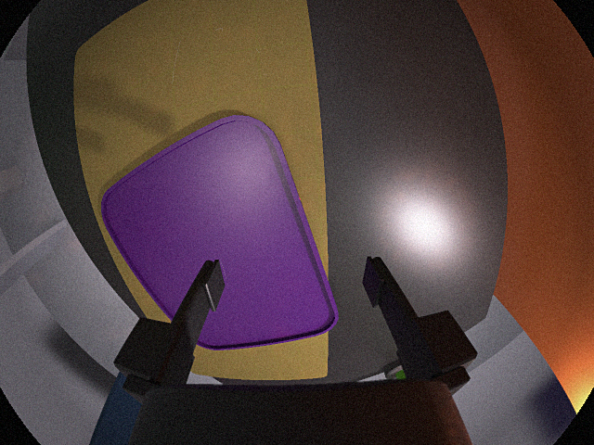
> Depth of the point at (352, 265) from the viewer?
24.5 cm
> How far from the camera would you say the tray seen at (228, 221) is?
21.3 cm
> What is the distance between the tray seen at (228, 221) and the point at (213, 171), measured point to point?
5.4 cm
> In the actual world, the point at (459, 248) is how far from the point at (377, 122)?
22.0 cm
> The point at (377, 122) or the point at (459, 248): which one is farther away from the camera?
the point at (459, 248)
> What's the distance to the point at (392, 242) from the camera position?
23.4 cm
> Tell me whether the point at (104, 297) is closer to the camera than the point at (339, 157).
no
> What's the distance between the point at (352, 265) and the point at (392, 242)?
5.6 cm
